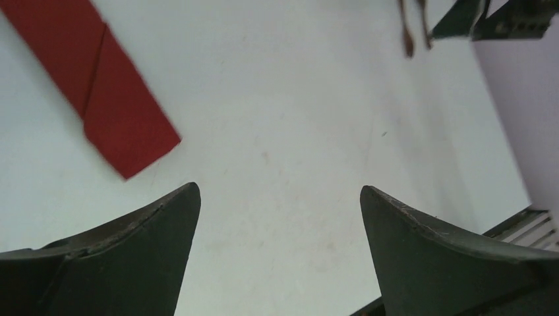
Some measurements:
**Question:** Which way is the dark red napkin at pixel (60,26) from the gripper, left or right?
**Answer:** Left, as far as I can tell.

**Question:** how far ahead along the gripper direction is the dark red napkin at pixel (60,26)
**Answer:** Approx. 26.3 cm.

